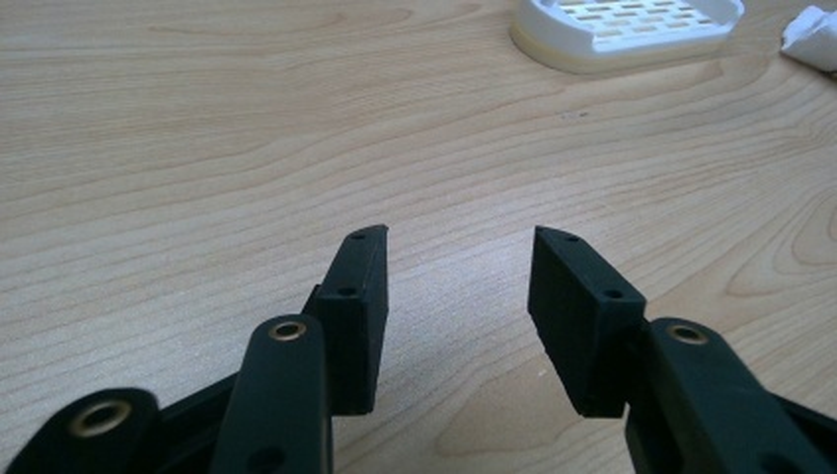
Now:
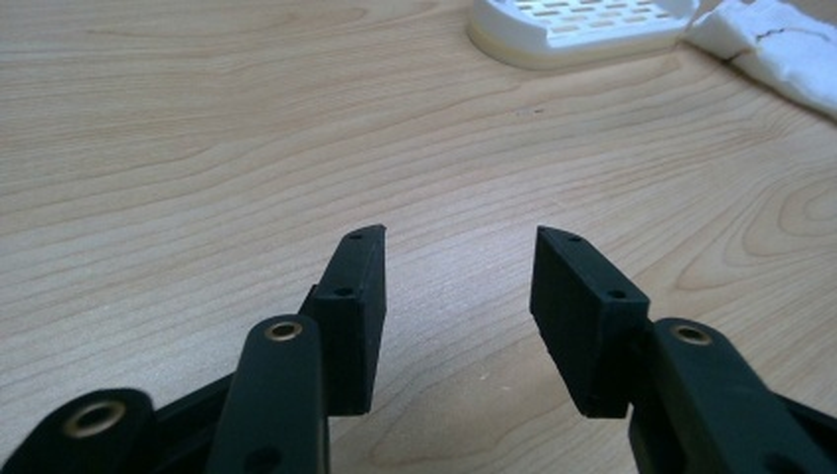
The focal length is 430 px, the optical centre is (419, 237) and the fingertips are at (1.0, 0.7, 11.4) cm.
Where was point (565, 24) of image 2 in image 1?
[608, 29]
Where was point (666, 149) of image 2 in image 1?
[711, 155]
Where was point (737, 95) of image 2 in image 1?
[782, 102]
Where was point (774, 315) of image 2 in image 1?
[827, 324]
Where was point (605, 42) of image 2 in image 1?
[649, 47]
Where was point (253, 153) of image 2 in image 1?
[310, 148]
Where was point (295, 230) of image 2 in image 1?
[353, 224]
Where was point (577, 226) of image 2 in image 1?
[625, 229]
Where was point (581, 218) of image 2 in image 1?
[629, 221]
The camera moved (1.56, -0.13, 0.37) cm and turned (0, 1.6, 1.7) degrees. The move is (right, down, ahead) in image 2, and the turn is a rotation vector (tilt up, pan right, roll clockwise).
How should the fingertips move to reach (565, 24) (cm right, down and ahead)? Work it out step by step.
Same point in image 1: (608, 29)
Lens distortion: small
With the camera's turn undone = (608, 29) rotated by (0, -1.6, -1.7) degrees = (588, 26)
Parallax in x = 588 - 565 = 23 px
Pixels from centre = 588 - 419 = 169 px
Depth = (focal length · move right - pixels from centre · move ahead) / parallax = (430 · 1.56 - 169 · 0.37) / 23 = (670.8 - 62.53) / 23 = 608.27 / 23 = 26.4 cm
Right of the camera ≈ 9.1 cm
Down from the camera ≈ -13.2 cm
Offset = (right, down, depth) - fingertips = (9.1, -13.2, 26.4) - (1.0, 0.7, 11.4) = (8.1, -13.9, 15.0) cm
Between the fingers? no
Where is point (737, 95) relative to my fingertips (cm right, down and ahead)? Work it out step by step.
Same point in image 1: (782, 102)
Lens distortion: small
With the camera's turn undone = (782, 102) rotated by (0, -1.6, -1.7) degrees = (758, 95)
Parallax in x = 758 - 737 = 21 px
Pixels from centre = 758 - 419 = 339 px
Depth = (focal length · move right - pixels from centre · move ahead) / parallax = (430 · 1.56 - 339 · 0.37) / 21 = (670.8 - 125.43) / 21 = 545.37 / 21 = 26.0 cm
Right of the camera ≈ 19.5 cm
Down from the camera ≈ -8.7 cm
Offset = (right, down, depth) - fingertips = (19.5, -8.7, 26.0) - (1.0, 0.7, 11.4) = (18.5, -9.4, 14.6) cm
Between the fingers? no
